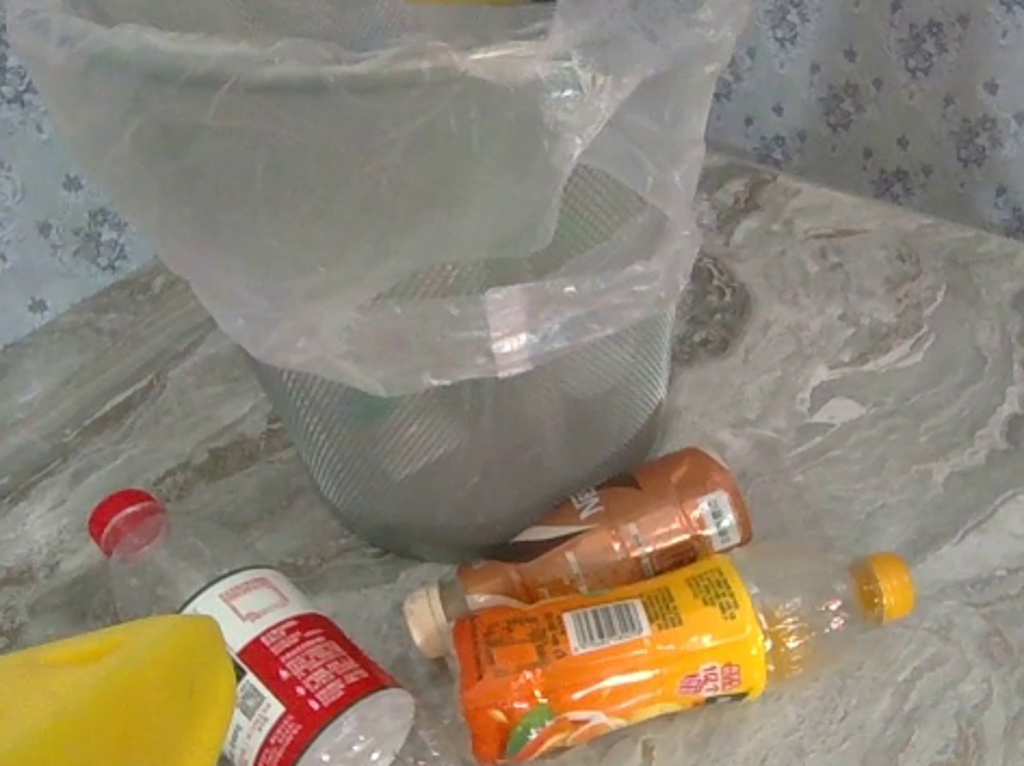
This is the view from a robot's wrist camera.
The span of the orange-label bottle at column 570, row 669 along its longest direction is 12 cm.
Measured across, the orange-label bottle at column 570, row 669 comes to 5 cm.
Of the brown bottle at column 657, row 518 and the orange-label bottle at column 570, row 669, the camera is closer to the orange-label bottle.
